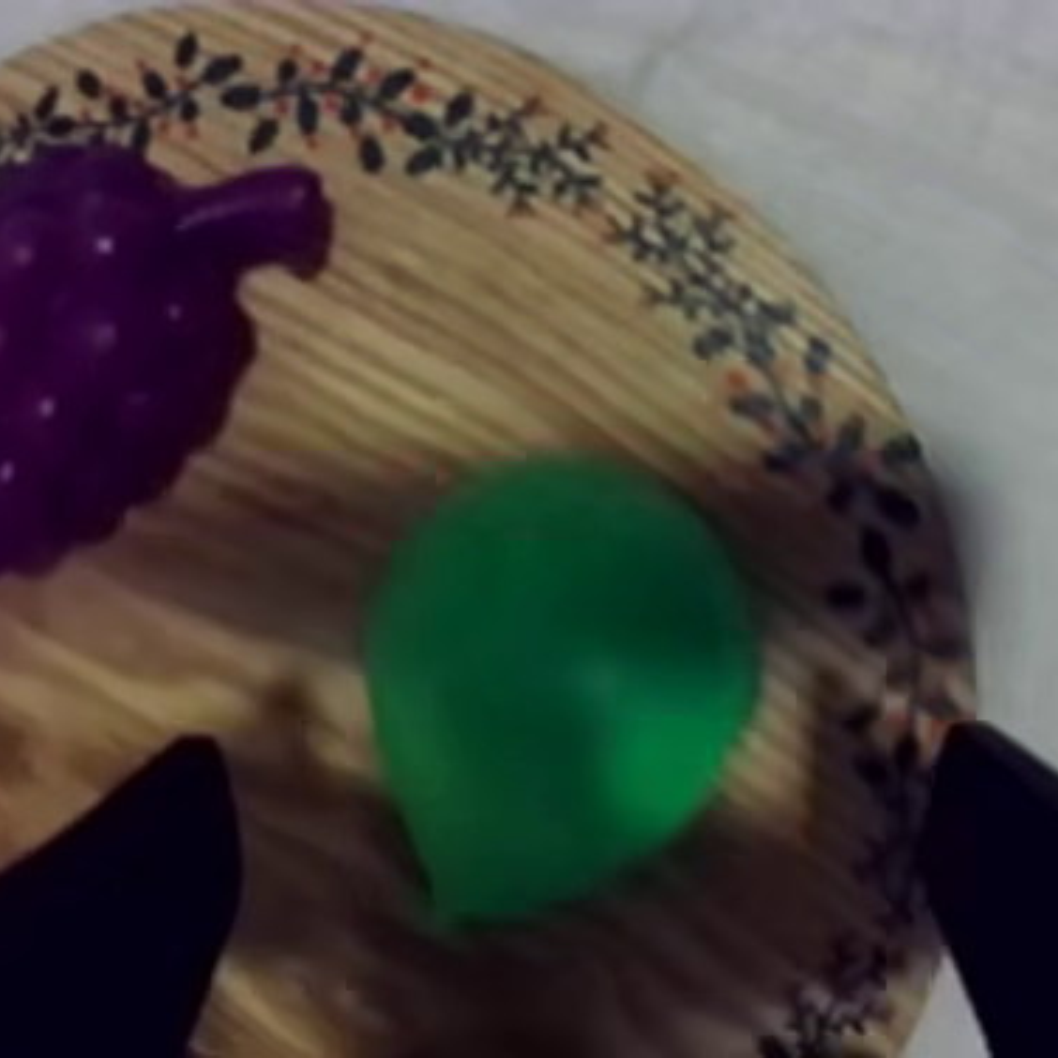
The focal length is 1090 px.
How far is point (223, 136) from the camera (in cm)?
21.0
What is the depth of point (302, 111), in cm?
20.8
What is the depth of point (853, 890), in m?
0.209
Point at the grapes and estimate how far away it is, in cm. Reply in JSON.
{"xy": [7, 381], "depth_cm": 17.1}
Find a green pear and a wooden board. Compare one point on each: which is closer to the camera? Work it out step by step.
Green pear: pixel (558, 690), depth: about 15.8 cm
Wooden board: pixel (389, 367), depth: about 21.8 cm
Comparison: 15.8 < 21.8
Closer: green pear
